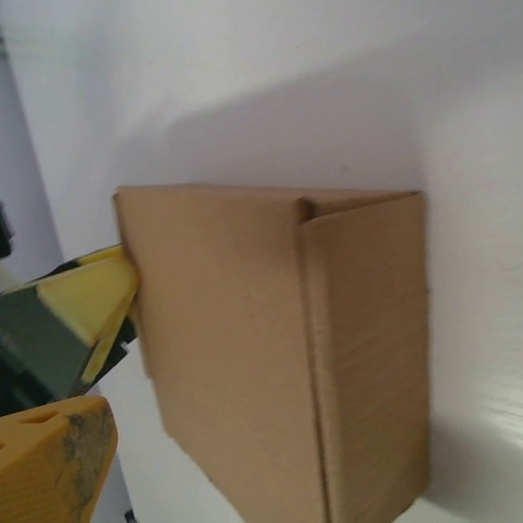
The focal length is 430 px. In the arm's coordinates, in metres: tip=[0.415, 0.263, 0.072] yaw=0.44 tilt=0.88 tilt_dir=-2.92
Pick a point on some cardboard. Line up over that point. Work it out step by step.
Cardboard: at (282, 296)
Where the gripper would land: (459, 349)
Error right in the image ≈ -0.029 m
Error up in the image ≈ 0.019 m
Image right, in the arm's axes = (cos(yaw), sin(yaw)) = (cos(0.44), sin(0.44)) = (0.905, 0.426)
Image up, in the arm's axes = (-sin(yaw), cos(yaw)) = (-0.426, 0.905)
Move = error right · image right + error up · image up = -0.029 · (0.905, 0.426) + 0.019 · (-0.426, 0.905) = (-0.034, 0.005) m
Target = tip + move = (0.415, 0.263) + (-0.034, 0.005) = (0.381, 0.268) m
Distance to move = √((-0.034)² + 0.005²) = 0.034 m
Lined up to begin with (within 0.02 m)? 0.034 ≥ 0.02, so no
